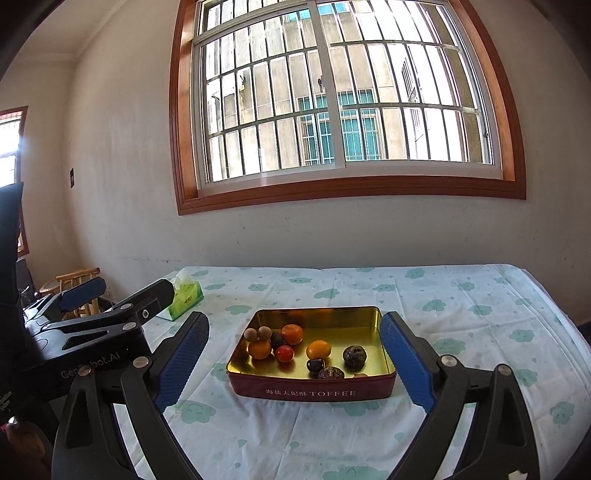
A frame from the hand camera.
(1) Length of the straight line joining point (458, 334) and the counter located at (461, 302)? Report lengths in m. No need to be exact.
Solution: Straight line: 0.13 metres.
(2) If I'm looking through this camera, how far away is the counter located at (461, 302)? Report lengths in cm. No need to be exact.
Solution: Looks like 42 centimetres.
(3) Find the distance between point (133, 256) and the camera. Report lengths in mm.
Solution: That's 1269 millimetres.
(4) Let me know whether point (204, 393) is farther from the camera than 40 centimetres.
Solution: No
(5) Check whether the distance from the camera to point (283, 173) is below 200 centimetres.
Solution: Yes
